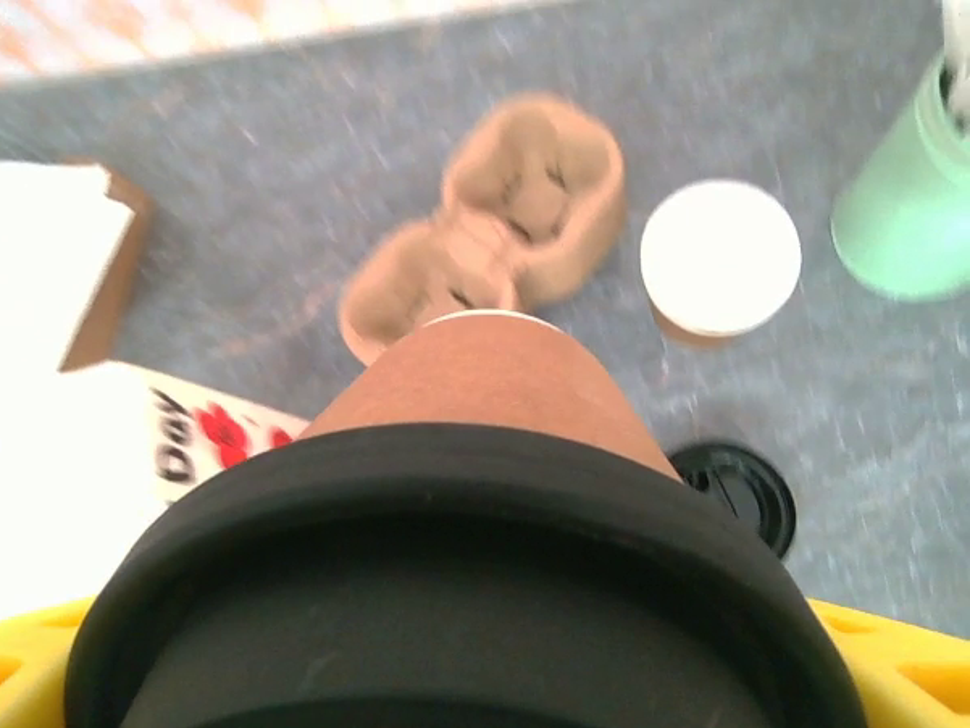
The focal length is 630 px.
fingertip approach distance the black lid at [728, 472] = 266 mm
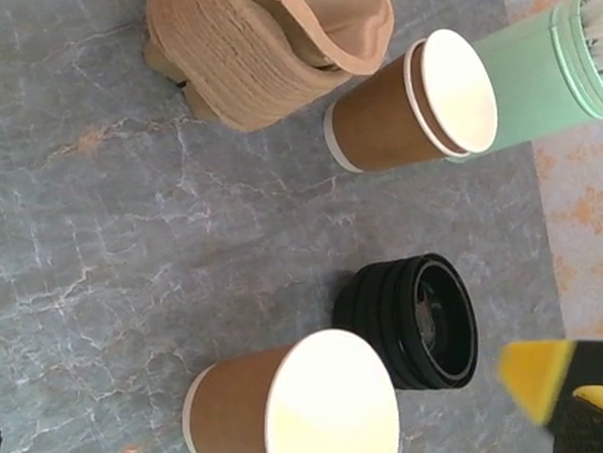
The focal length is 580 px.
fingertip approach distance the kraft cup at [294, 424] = 117 mm
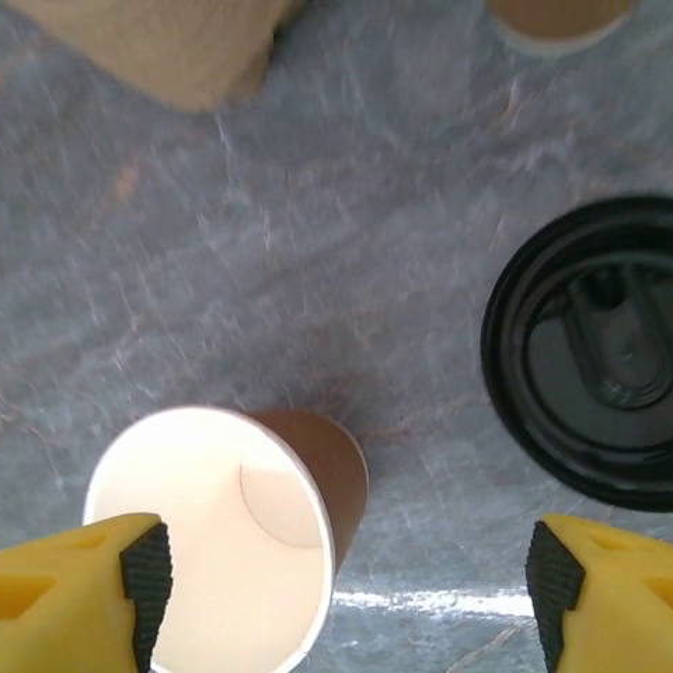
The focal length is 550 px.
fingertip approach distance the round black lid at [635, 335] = 90 mm
